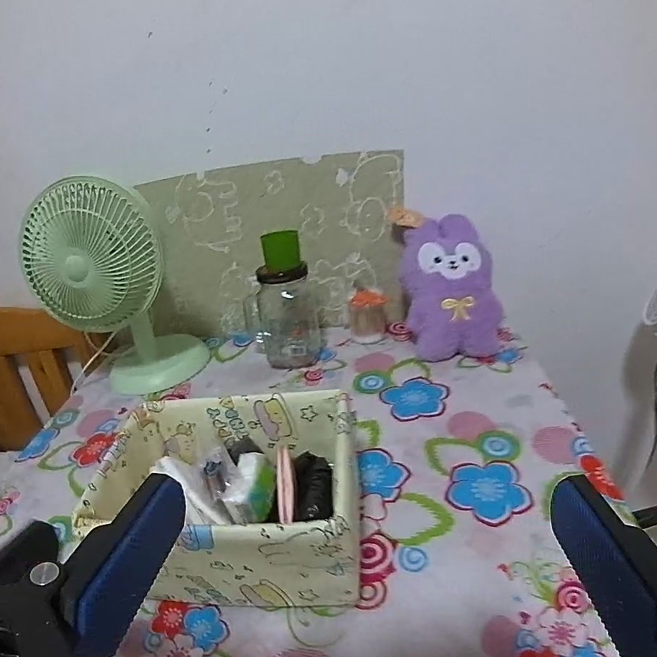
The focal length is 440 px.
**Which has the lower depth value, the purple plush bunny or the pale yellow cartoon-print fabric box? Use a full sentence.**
For the purple plush bunny versus the pale yellow cartoon-print fabric box, closer to the camera is the pale yellow cartoon-print fabric box.

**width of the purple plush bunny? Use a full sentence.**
The width of the purple plush bunny is 11.8 cm.

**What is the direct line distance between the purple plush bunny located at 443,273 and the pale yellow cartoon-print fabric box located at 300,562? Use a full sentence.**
The 3D distance between the purple plush bunny located at 443,273 and the pale yellow cartoon-print fabric box located at 300,562 comes to 44.9 cm.

